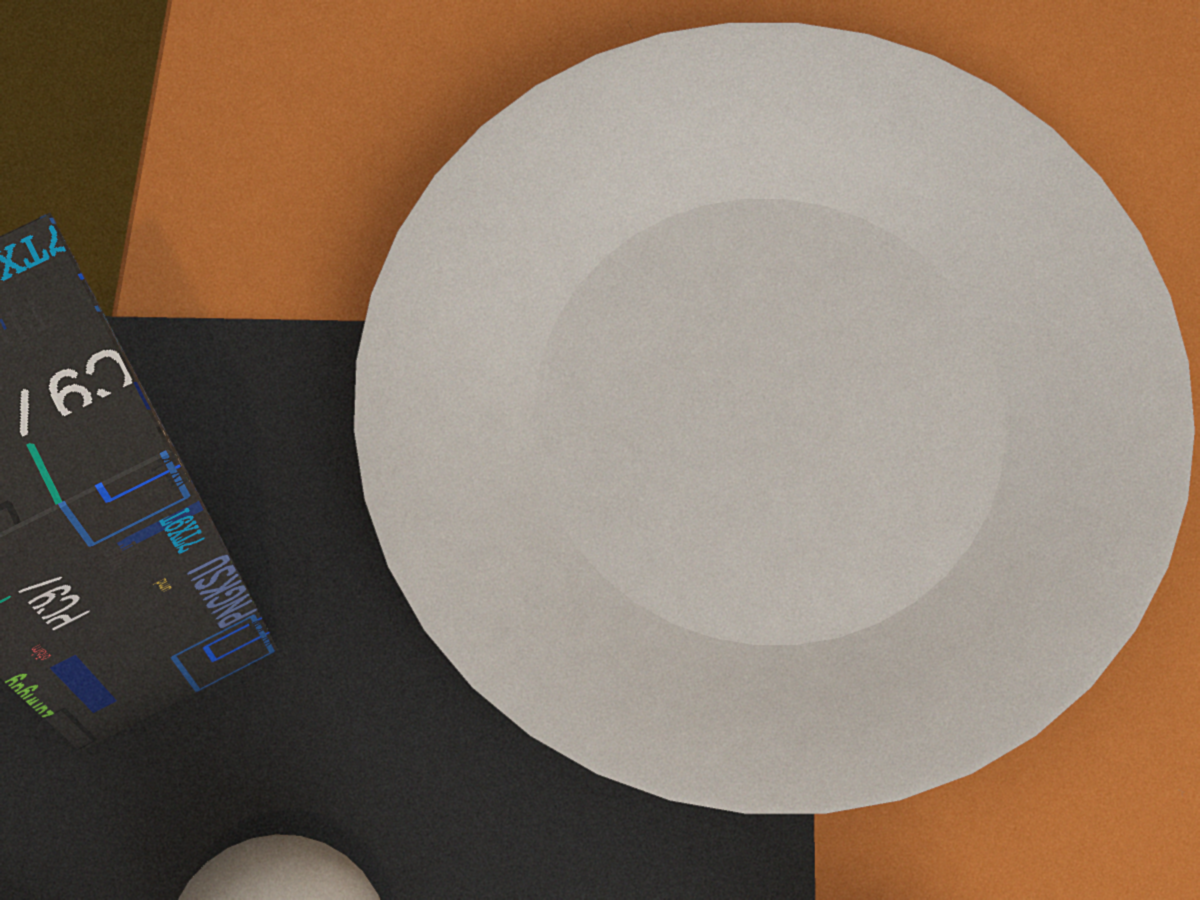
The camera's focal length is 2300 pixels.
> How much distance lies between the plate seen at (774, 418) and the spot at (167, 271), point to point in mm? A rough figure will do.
Approx. 206 millimeters.
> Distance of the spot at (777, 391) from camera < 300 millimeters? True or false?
False.
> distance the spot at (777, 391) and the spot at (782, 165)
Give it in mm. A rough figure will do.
Approx. 79 millimeters.
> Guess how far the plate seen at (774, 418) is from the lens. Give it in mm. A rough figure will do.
Approx. 742 millimeters.
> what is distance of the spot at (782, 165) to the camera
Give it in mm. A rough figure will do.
Approx. 766 millimeters.
